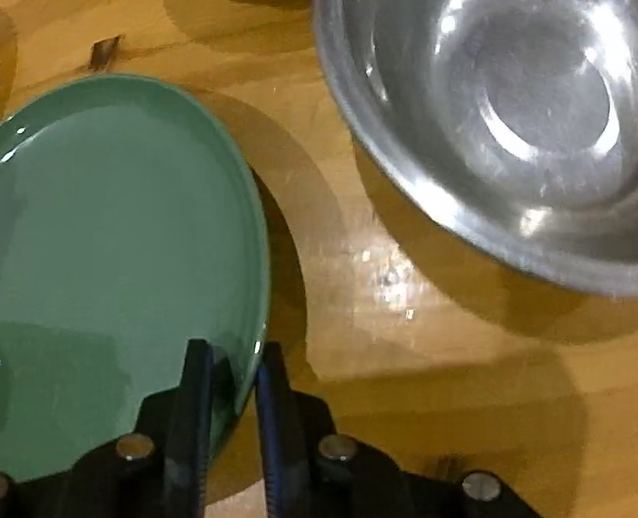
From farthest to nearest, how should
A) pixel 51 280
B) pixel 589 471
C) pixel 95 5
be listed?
pixel 95 5 → pixel 51 280 → pixel 589 471

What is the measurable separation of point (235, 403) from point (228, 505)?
0.192ft

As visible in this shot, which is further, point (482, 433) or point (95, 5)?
point (95, 5)

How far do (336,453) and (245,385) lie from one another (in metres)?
0.04

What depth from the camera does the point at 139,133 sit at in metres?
0.16

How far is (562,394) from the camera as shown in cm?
13.3

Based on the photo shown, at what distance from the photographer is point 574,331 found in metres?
0.14

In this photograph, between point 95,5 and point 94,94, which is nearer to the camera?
point 94,94

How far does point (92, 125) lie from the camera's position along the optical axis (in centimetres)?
16.4

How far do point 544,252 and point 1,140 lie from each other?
0.672 feet

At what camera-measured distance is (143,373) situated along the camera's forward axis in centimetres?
13.9

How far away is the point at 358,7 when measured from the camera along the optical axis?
12.1 centimetres

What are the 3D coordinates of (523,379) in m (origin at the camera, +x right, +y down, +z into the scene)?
(0.066, 0.038, 0.137)

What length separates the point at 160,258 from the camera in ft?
0.48

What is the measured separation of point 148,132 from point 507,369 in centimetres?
14.5

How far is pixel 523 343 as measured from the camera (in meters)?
0.14

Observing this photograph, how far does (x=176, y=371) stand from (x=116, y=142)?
0.286 ft

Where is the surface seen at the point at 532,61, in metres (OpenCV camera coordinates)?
(0.079, -0.067, 0.147)

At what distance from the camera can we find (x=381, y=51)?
125 mm

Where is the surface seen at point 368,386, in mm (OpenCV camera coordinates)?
(16, 40, 146)

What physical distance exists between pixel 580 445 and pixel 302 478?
106 millimetres

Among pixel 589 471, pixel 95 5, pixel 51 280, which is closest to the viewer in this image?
pixel 589 471

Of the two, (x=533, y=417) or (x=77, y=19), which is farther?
(x=77, y=19)
